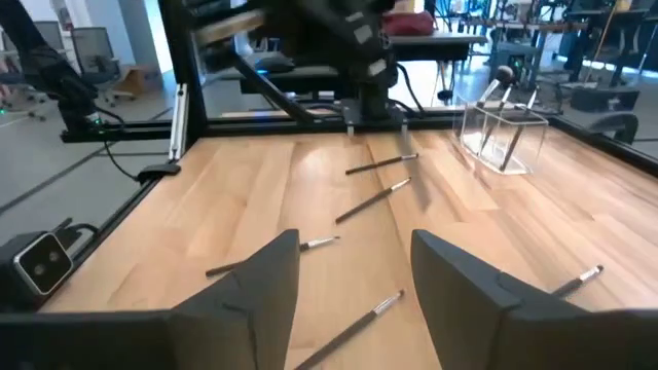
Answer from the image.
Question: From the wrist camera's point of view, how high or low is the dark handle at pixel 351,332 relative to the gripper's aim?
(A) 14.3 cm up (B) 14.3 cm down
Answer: B

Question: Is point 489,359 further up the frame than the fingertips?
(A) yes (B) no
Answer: B

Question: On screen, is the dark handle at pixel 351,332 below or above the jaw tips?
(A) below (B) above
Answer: A

